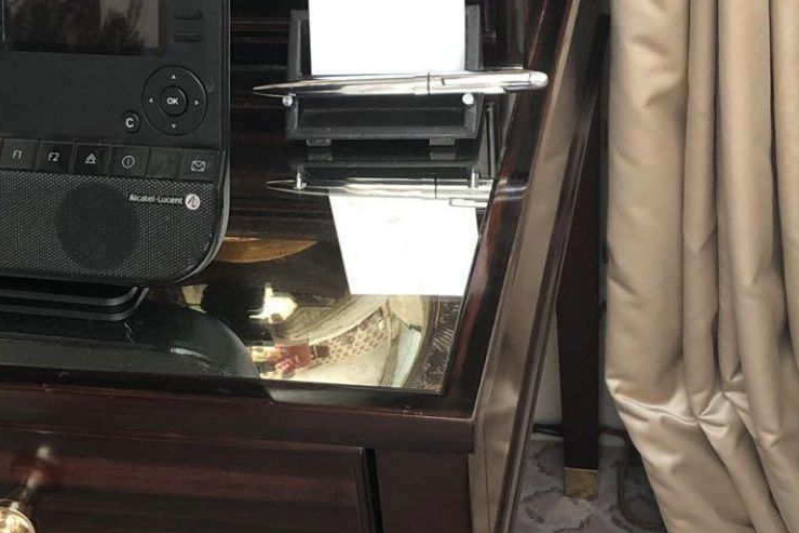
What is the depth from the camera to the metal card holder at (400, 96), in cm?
91.0
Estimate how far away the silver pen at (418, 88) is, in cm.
89.6
